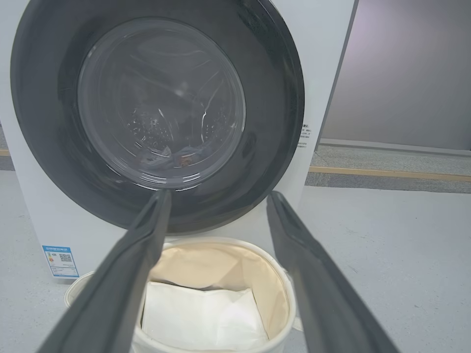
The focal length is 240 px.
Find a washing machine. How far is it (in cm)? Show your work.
Pixel: (161, 93)
Edge pixels: (6, 138), (316, 138)
Size in the image = 316 - 6 = 310 px
Physical size ~ 58.1 cm
Depth = focal length * physical size / size in the image = 240 * 58.1 / 310 = 45.0 cm
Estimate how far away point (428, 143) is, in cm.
144.3
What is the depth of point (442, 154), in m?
1.398
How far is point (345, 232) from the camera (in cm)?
92.3
